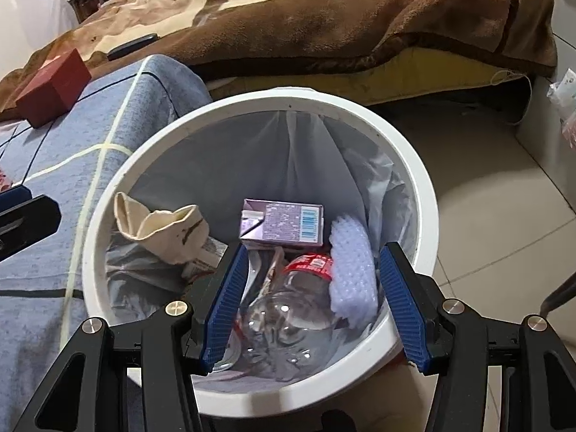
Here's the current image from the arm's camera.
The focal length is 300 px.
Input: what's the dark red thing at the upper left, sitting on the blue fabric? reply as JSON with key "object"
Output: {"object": "dark red box-shaped block"}
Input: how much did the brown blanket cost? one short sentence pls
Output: I can't tell its price from the photo.
Input: What's the physical length of the flat purple carton seen at (281, 223)? Use centimeters.
Output: 7.2 cm end to end.
Input: I'm about to grab the flat purple carton seen at (281, 223). How wide is it? Use centimeters.
Output: 3.8 cm or so.
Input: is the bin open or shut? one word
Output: Open
